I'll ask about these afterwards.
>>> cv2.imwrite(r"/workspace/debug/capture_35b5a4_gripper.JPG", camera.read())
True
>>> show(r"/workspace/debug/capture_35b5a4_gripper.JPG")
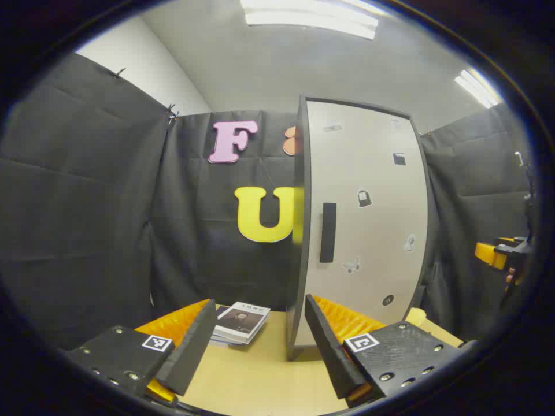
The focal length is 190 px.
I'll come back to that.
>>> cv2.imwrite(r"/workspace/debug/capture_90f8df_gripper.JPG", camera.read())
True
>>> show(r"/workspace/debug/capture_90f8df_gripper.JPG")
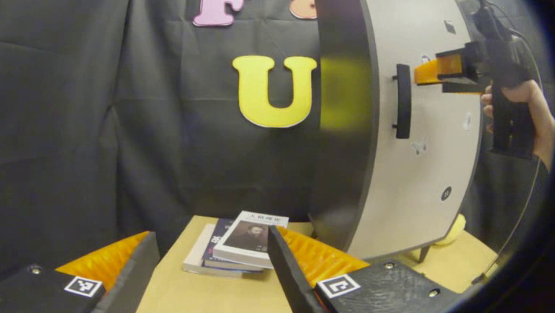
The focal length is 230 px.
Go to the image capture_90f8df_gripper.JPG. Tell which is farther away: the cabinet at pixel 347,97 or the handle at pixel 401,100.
Of the cabinet at pixel 347,97 and the handle at pixel 401,100, the one with the larger depth is the cabinet.
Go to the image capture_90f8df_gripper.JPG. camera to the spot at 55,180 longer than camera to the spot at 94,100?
no
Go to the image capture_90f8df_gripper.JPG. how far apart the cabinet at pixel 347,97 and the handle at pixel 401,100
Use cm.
The straight-line distance between the cabinet at pixel 347,97 and the handle at pixel 401,100 is 18.2 cm.
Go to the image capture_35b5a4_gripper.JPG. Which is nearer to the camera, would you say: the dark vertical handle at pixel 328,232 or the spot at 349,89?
In the depth comparison of the dark vertical handle at pixel 328,232 and the spot at 349,89, the closer one is the dark vertical handle at pixel 328,232.
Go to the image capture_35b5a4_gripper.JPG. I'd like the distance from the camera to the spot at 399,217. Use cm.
The camera sees the spot at 399,217 at a depth of 45.3 cm.
